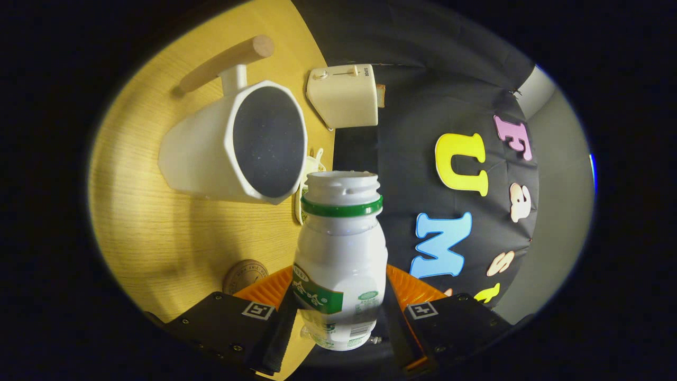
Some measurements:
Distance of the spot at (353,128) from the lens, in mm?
Depth: 756 mm.

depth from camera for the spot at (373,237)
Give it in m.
Approximately 0.09 m.

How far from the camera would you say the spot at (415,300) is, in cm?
The depth is 8 cm.

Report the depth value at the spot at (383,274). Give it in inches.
4 in.

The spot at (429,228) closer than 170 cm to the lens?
yes

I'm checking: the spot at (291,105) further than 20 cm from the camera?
no

